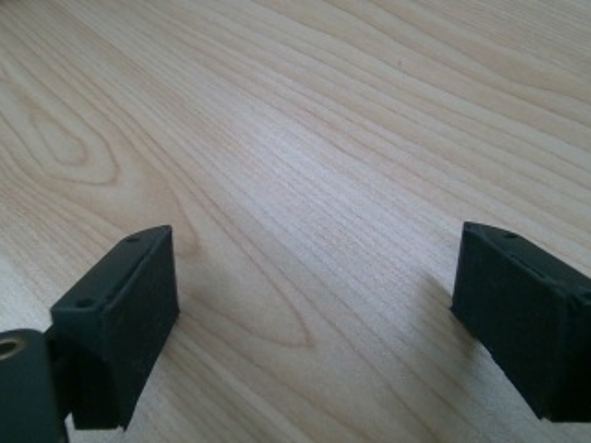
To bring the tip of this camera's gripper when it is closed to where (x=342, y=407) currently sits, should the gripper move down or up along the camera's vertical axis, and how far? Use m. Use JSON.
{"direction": "down", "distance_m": 0.037}

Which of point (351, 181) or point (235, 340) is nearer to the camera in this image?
point (235, 340)

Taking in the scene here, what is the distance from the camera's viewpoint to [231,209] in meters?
0.119

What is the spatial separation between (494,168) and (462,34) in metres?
0.067

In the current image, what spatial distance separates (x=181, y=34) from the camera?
0.157 meters

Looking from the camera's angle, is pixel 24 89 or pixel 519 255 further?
pixel 24 89

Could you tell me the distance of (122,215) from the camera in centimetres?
11.8

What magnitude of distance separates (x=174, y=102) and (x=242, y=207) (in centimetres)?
5.0

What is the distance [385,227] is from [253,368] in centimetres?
5.3

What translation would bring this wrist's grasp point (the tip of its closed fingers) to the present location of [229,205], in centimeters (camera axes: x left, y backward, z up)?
(2.5, -0.7, 1.1)

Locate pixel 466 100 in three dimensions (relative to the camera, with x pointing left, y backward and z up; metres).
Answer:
(-0.060, -0.143, 0.043)

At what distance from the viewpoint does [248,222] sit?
11.7 cm

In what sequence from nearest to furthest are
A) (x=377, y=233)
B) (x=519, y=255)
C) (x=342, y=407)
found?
(x=519, y=255) < (x=342, y=407) < (x=377, y=233)

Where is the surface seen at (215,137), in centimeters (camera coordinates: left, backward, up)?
(2.7, -13.2, 2.8)

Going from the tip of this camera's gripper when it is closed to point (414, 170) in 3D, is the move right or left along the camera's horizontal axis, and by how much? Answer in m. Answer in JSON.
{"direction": "right", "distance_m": 0.032}

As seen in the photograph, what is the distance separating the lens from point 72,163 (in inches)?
4.96

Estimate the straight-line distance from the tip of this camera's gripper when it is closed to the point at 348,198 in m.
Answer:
0.019

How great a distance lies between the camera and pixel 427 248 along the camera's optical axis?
0.115 meters

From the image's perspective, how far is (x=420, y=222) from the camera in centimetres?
11.9

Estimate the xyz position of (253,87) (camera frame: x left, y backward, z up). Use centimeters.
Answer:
(1.5, -14.4, 4.8)

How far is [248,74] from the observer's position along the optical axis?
14.7 centimetres

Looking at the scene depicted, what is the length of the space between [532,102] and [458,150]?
3.8 centimetres

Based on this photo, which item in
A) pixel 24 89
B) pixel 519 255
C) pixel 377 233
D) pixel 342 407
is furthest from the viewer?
pixel 24 89

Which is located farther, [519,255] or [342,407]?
[342,407]

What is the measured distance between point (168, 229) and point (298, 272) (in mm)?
39

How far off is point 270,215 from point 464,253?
0.179 ft

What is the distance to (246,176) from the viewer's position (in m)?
0.125
